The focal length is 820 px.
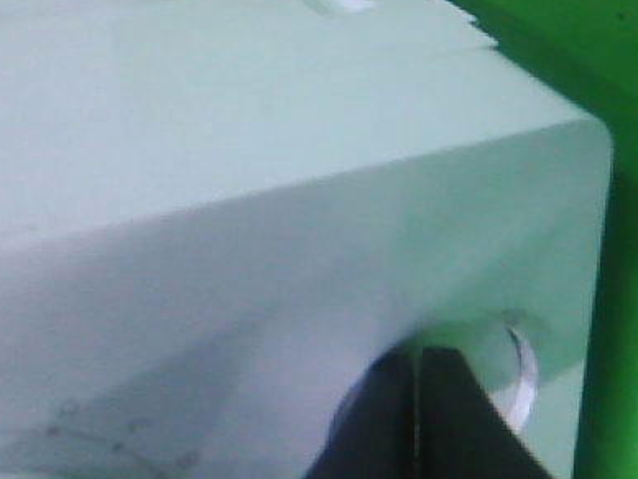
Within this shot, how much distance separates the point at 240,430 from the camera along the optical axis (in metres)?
0.109

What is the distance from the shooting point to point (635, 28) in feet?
0.418

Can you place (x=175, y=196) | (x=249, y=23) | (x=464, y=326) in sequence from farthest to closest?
(x=249, y=23) > (x=464, y=326) > (x=175, y=196)

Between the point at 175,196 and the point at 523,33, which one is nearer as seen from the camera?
the point at 175,196

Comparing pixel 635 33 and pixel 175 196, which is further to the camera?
pixel 635 33

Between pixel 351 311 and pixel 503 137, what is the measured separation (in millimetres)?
31

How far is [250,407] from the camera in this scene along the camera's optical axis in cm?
10.8

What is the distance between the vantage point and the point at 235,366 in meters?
0.105

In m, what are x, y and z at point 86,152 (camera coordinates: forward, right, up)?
(0.105, -0.029, 0.011)

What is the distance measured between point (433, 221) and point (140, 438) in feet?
0.148

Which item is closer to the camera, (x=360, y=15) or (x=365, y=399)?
(x=365, y=399)

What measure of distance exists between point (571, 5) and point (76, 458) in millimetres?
105

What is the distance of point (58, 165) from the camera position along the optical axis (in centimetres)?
10.2

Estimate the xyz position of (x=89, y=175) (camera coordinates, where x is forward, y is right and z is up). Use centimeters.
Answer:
(10.1, -2.7, 0.8)

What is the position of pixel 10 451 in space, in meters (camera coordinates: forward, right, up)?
(0.099, -0.034, -0.024)

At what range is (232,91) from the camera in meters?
0.121

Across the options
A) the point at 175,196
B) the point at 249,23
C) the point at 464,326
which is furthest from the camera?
the point at 249,23

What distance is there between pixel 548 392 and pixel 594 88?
5.2cm

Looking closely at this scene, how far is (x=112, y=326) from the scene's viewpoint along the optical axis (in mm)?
97

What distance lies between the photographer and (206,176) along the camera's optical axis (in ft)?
0.330

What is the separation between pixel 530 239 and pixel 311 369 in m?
0.036

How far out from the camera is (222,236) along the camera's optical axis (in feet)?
0.321

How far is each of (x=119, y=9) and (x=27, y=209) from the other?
0.066 metres
